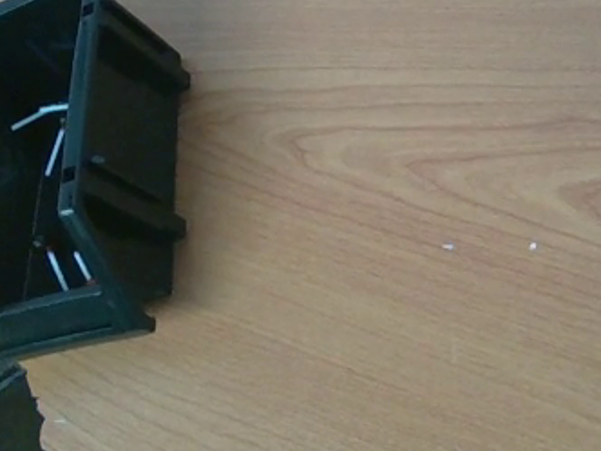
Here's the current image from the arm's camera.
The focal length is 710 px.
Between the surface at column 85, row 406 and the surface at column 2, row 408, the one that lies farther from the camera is the surface at column 85, row 406.
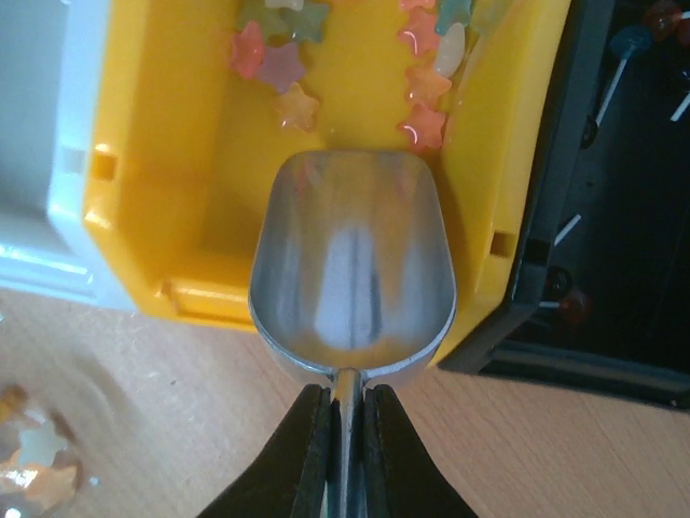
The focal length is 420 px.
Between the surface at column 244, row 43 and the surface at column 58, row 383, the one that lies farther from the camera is the surface at column 58, row 383.
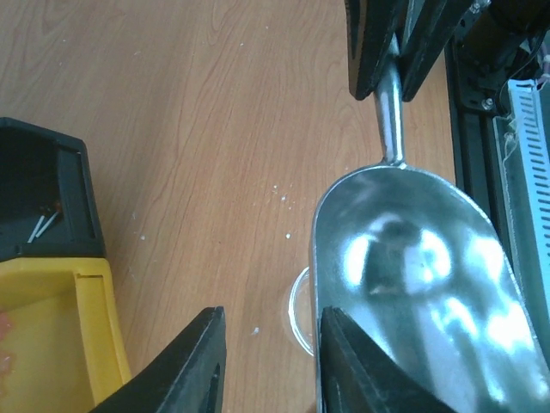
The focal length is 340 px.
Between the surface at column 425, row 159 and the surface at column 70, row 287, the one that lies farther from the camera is the surface at column 425, row 159.
